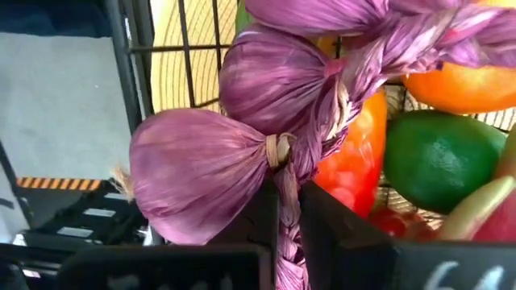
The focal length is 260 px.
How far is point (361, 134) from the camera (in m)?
0.13
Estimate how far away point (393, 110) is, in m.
0.19
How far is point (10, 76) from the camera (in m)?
1.08
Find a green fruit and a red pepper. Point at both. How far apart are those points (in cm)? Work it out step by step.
Green fruit: at (443, 149), depth ≈ 15.0 cm
Red pepper: at (350, 169), depth ≈ 13.0 cm
Gap across the image ≈ 6.2 cm
Depth gap = 15.0 - 13.0 = 2.0 cm
Total distance = sqrt(gap across the image^2 + depth gap^2) = sqrt(6.2^2 + 2.0^2) = 6.5 cm
